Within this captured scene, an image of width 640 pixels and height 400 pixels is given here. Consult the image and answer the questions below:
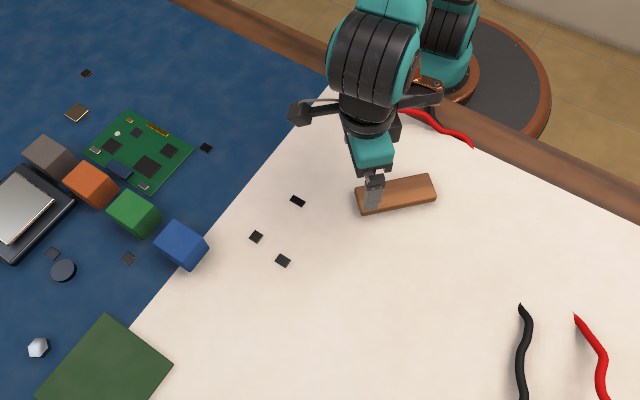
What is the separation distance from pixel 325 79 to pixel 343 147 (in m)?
0.16

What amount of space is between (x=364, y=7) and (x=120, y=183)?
1.758 feet

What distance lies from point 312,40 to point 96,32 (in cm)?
46.0

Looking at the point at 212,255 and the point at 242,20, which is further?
the point at 242,20

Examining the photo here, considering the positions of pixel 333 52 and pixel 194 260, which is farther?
pixel 194 260

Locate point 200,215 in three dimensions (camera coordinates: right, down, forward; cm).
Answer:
(-20.0, 2.6, 74.7)

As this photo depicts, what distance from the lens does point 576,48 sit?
1.93 meters

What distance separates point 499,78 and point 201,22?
0.84 m

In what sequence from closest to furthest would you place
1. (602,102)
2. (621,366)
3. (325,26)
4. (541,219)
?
(621,366) < (541,219) < (602,102) < (325,26)

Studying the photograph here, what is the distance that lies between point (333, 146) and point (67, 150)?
0.46 m

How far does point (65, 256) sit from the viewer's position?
2.359 feet

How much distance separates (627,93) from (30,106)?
2.05 meters

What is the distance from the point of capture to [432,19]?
3.472 feet

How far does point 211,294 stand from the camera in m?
0.69

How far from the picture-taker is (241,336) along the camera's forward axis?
655 millimetres

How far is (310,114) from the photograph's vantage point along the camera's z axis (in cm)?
55.0

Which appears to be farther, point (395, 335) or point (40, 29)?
point (40, 29)

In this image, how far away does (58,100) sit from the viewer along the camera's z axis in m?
0.87

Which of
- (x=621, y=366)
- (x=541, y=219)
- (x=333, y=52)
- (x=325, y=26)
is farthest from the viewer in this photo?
(x=325, y=26)

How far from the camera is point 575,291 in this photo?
0.68 metres

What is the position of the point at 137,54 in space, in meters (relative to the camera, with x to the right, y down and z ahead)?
(-0.375, -0.299, 0.919)

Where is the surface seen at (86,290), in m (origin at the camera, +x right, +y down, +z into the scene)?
(-0.361, 0.140, 0.692)

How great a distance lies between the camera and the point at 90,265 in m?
0.71
